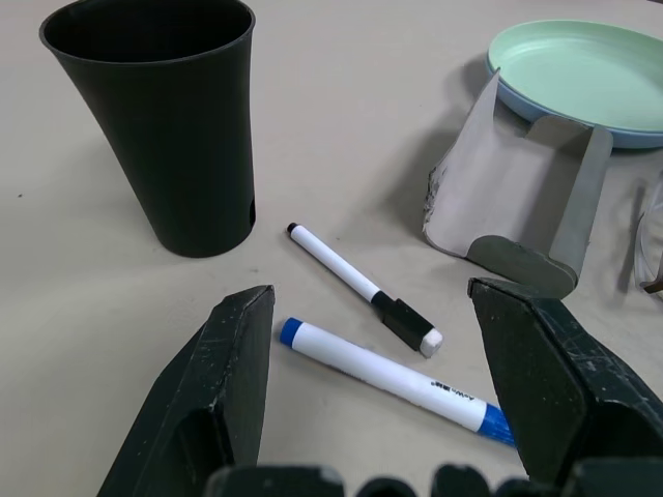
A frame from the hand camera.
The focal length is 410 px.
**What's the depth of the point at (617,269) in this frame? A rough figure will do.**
Around 220 millimeters.

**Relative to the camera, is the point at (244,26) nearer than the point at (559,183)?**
Yes.

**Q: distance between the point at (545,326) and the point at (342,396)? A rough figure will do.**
roughly 112 millimeters

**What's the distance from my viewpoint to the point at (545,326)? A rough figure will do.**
72 millimeters, roughly.

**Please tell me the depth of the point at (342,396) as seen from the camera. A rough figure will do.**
The depth is 169 millimeters.

